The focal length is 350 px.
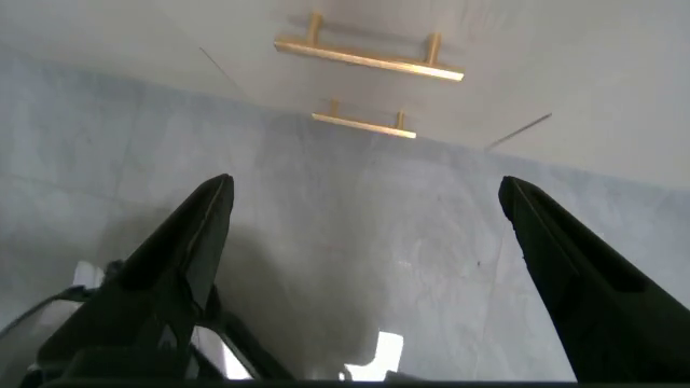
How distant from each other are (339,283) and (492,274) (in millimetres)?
295

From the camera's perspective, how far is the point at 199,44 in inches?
15.85

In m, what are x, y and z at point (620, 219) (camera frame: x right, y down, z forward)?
(0.536, 0.054, 0.683)

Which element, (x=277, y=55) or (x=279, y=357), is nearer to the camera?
(x=277, y=55)

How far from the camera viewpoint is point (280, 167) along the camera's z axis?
2.279ft

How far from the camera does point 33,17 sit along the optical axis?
1.394 ft

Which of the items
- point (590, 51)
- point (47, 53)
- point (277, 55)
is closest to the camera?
point (590, 51)

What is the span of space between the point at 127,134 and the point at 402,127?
55.1cm

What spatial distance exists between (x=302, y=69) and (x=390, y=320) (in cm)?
49.3

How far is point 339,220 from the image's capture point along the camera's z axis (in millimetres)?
687

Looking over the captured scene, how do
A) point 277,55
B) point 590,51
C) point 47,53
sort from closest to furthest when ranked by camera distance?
point 590,51 → point 277,55 → point 47,53

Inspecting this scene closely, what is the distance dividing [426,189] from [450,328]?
271mm

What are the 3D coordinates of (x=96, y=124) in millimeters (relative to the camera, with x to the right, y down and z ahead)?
(-503, -136, 708)

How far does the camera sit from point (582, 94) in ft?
1.095

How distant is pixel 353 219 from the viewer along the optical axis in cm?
68.7

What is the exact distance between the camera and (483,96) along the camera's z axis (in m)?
0.384

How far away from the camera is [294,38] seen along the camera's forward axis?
13.31 inches

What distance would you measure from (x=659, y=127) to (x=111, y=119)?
875 millimetres

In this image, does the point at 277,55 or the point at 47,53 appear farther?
the point at 47,53

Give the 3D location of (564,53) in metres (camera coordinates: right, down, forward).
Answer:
(0.171, -0.108, 0.273)

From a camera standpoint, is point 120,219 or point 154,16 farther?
point 120,219

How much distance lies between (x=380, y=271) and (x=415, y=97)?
370 mm

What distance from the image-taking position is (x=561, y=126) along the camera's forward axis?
42.4 cm
